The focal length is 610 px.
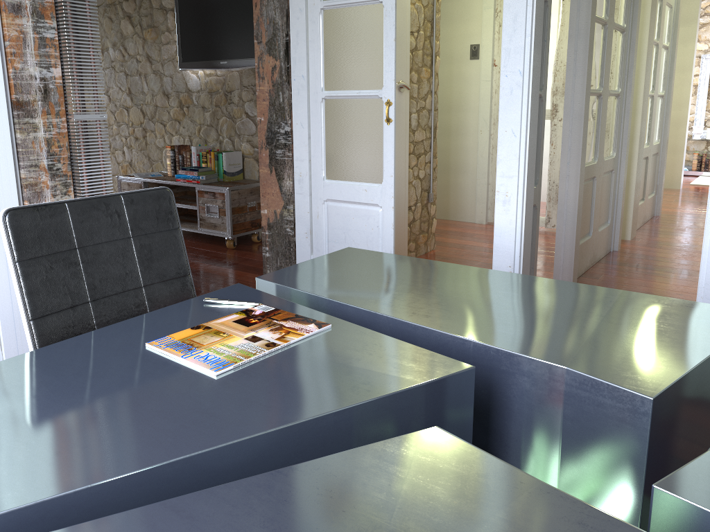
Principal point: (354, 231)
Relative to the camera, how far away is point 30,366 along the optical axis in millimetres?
1119

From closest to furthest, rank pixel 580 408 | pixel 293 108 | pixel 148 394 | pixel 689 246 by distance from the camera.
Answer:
pixel 148 394
pixel 580 408
pixel 293 108
pixel 689 246

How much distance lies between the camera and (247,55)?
15.7ft

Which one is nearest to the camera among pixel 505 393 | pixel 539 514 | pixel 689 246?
pixel 539 514

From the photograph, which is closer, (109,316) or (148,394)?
(148,394)

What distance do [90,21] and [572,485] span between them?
5.94 feet

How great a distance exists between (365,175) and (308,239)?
51 centimetres

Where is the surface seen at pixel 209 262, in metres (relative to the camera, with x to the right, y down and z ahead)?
(-1.06, 0.22, 4.45)

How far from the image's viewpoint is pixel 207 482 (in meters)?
0.85

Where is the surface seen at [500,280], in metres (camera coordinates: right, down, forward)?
(0.39, 0.13, 1.64)

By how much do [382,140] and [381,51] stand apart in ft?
1.37

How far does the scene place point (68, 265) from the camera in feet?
4.41

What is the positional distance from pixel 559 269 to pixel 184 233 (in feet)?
10.6

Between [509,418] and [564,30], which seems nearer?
[509,418]

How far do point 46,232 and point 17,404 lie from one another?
0.45 m

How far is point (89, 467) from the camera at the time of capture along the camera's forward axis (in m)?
0.81

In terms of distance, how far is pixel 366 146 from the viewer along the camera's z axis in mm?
3023

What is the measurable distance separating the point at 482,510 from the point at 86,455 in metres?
0.53

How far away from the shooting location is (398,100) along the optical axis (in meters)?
4.04

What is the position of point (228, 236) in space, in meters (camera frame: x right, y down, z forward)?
(-0.97, 0.04, 4.71)

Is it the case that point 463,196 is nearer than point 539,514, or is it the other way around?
point 539,514

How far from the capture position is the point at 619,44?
4329mm

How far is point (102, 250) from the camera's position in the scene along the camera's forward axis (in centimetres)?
142
